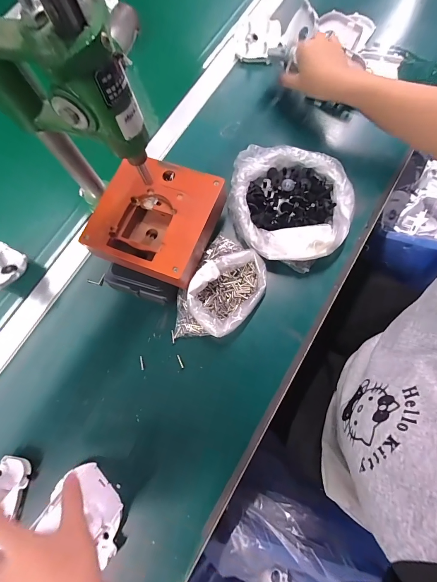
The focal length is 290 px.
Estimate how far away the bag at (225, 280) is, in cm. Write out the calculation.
Opposite edges: (237, 243), (174, 339)
Physical span ≈ 15.5 cm
Span in pixels = √((237 - 174)² + (339 - 243)²) = 115 px
Depth = focal length · physical span / span in pixels = 290 · 15.5 / 115 = 39.1 cm
